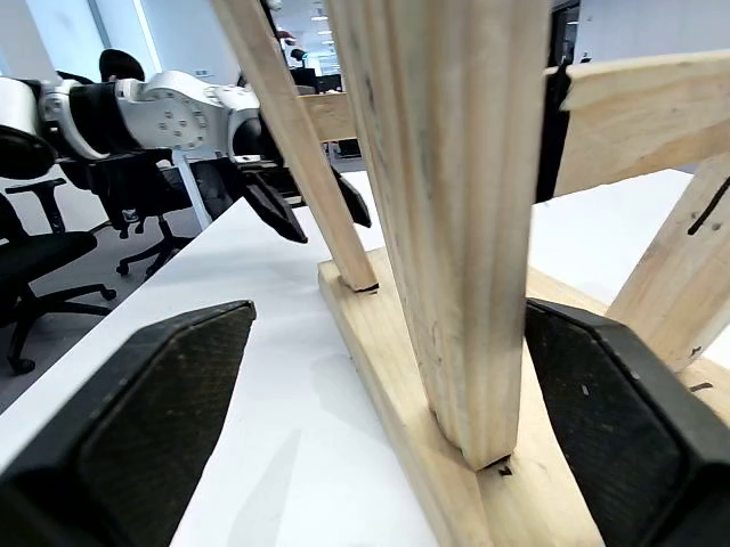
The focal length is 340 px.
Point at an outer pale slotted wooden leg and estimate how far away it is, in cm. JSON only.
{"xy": [282, 103], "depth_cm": 17.6}
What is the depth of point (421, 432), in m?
0.13
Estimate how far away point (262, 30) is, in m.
0.16
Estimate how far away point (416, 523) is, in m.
0.13
